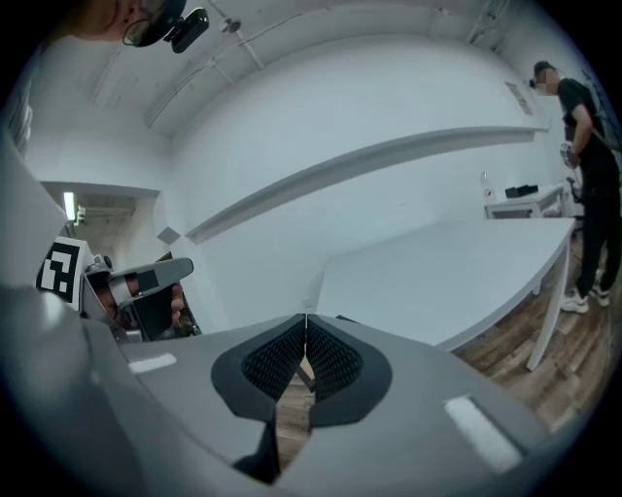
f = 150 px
### At what distance from the camera does the surface at (228,252) appear?
1.42 meters

### Compute the depth of the surface at (225,221) in camera coordinates.
1.38 meters

### Tell me which of the surface at (319,247) and the surface at (222,282) is more distant from the lens.
the surface at (222,282)

### How far does the surface at (245,284) lie from the point of view of this shot?
1.43 meters

### Given 0.71 meters, is the surface at (351,179) nearer the camera than that? Answer yes or no.
no

### Guess how far the surface at (401,120) is from the lens.
0.79 meters

